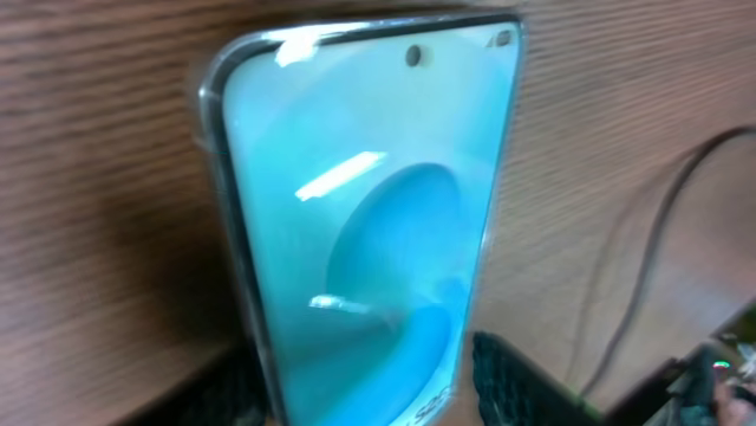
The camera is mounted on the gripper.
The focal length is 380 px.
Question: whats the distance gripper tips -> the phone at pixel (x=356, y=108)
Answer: Around 6 cm to the phone at pixel (x=356, y=108).

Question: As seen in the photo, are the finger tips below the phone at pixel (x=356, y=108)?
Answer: Yes.

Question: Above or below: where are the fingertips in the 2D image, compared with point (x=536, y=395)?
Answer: In the 2D image, the fingertips are above point (x=536, y=395).

